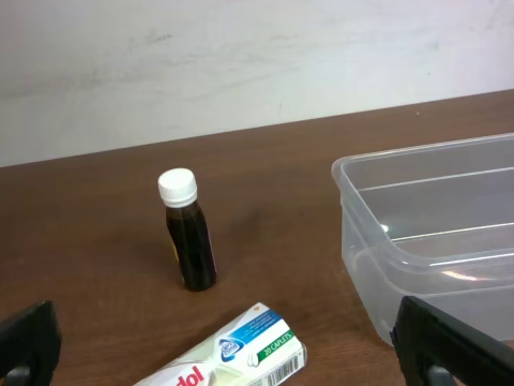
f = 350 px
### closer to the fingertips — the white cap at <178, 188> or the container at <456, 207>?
the white cap

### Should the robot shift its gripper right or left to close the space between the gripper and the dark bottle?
left

